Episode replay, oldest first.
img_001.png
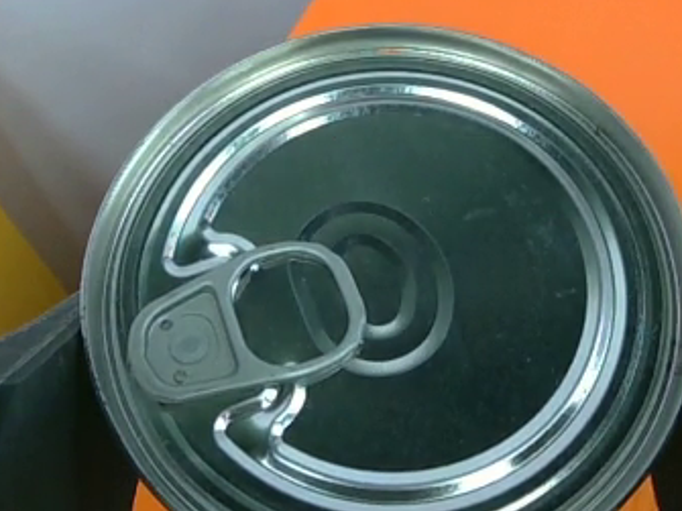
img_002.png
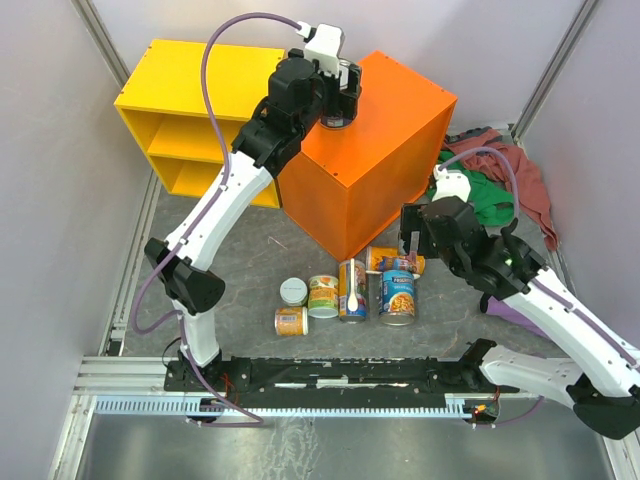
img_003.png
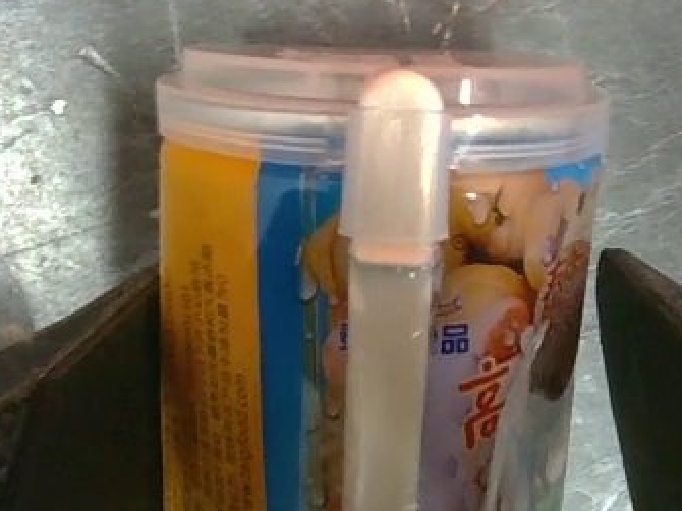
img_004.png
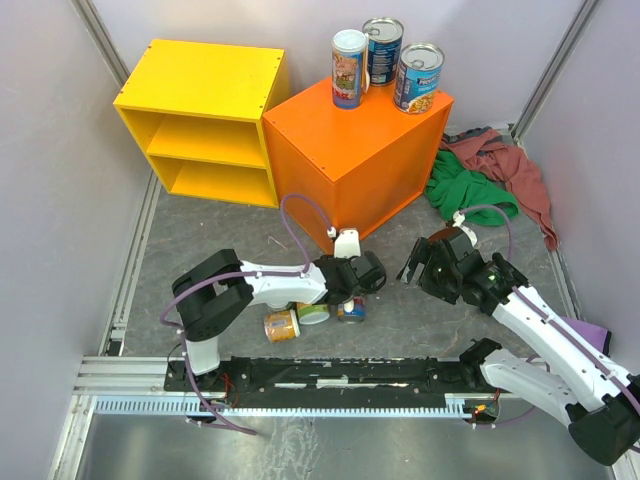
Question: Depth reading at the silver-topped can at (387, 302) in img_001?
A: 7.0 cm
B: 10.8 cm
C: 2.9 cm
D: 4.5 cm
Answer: B

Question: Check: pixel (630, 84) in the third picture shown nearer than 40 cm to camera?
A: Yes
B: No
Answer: A

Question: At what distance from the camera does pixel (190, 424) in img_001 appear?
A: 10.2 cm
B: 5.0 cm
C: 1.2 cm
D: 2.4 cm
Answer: A

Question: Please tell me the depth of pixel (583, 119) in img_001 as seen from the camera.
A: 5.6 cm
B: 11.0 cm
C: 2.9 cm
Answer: B

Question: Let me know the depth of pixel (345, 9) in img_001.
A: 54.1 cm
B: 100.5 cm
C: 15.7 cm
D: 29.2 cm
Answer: D

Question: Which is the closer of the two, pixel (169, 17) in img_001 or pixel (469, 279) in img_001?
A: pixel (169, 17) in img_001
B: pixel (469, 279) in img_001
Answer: B

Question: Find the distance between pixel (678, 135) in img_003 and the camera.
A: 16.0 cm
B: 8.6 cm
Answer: A

